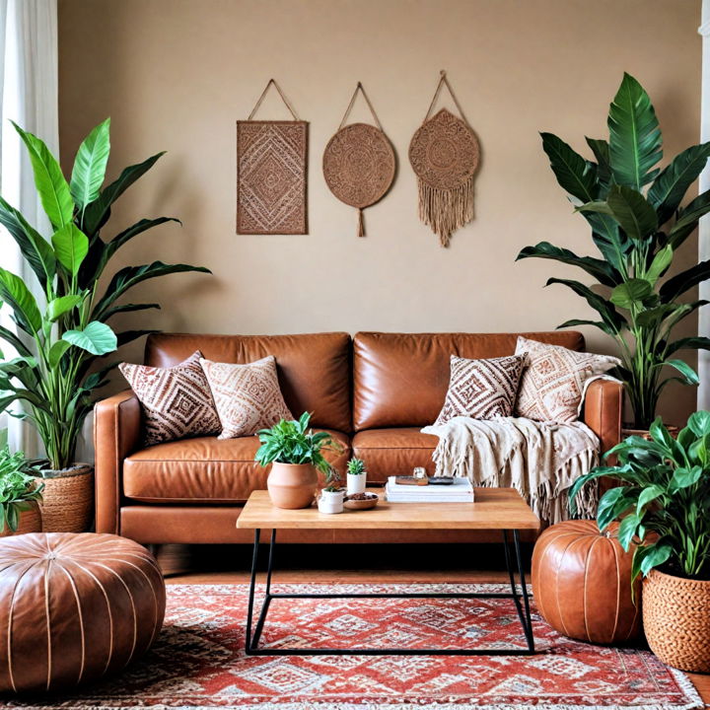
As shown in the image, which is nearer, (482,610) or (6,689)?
(6,689)

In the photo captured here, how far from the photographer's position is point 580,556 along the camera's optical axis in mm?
2381

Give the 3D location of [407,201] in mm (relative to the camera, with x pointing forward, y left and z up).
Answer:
(4203, -282, 820)

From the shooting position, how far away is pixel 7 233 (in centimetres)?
356

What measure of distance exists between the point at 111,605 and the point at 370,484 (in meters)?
1.39

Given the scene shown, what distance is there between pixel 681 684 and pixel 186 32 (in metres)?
3.75

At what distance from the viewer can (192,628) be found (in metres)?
2.55

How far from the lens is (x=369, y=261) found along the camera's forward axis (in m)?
4.21

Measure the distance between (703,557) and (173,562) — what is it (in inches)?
82.4

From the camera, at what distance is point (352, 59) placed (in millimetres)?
4168

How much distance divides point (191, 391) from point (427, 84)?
207 centimetres

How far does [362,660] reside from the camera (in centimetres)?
233

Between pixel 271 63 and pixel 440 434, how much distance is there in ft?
7.27

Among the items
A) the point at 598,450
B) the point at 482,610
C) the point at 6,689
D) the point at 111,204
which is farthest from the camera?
the point at 111,204

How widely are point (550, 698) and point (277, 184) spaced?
2.93m

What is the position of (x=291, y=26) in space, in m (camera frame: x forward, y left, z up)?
(4.16, 0.34, 1.74)

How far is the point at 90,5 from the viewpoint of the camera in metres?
4.15

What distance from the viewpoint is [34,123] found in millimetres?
3729

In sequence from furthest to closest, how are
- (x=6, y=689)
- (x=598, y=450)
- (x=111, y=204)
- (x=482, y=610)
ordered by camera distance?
1. (x=111, y=204)
2. (x=598, y=450)
3. (x=482, y=610)
4. (x=6, y=689)

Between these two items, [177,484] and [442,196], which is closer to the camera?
[177,484]

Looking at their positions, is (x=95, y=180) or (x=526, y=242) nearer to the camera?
(x=95, y=180)

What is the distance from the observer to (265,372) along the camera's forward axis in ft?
12.0

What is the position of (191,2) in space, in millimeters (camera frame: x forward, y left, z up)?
(4156, 863, 1863)
